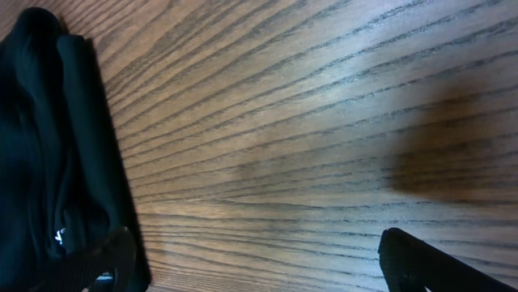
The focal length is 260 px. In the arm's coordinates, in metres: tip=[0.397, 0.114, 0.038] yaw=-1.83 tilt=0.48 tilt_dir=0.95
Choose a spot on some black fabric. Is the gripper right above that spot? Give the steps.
Black fabric: at (65, 191)
Spot straight below the gripper: (296, 191)
Gap right in the picture ≈ -0.178 m
Gap up in the picture ≈ -0.030 m
Picture right, in the arm's axes = (cos(yaw), sin(yaw)) = (cos(-1.83), sin(-1.83)) = (-0.256, -0.967)
Picture up, in the arm's axes = (-sin(yaw), cos(yaw)) = (0.967, -0.256)
Move = gap right × picture right + gap up × picture up = -0.178 × (-0.256, -0.967) + (-0.030) × (0.967, -0.256) = (0.017, 0.180) m
Target = tip + move = (0.397, 0.114) + (0.017, 0.180) = (0.414, 0.294) m
Length of the move = √(0.017² + 0.180²) = 0.181 m
Lined up (within 0.02 m)? 0.181 ≥ 0.02, so no
